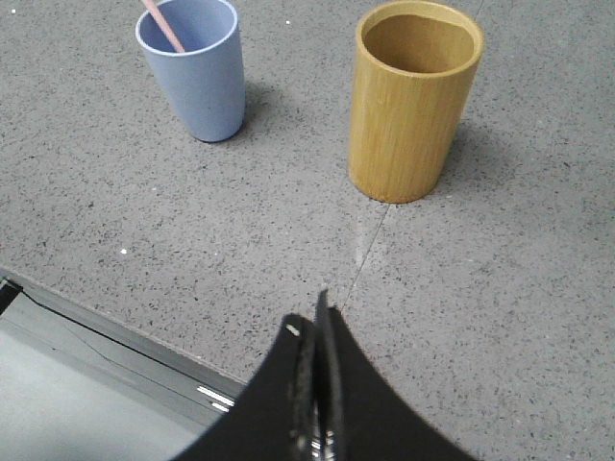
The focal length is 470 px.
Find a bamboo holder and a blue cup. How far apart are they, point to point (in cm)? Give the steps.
Bamboo holder: at (419, 48), depth ~ 34.9 cm
Blue cup: at (202, 82), depth ~ 36.7 cm
Gap in the image plane ~ 16.4 cm
Depth gap = 36.7 - 34.9 = 1.8 cm
Straight-line distance = sqrt(gap in the image plane**2 + depth gap**2) = sqrt(16.4**2 + 1.8**2) = 16.5 cm
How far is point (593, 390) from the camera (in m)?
0.304
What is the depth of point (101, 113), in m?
0.465
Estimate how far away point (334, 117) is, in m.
0.451
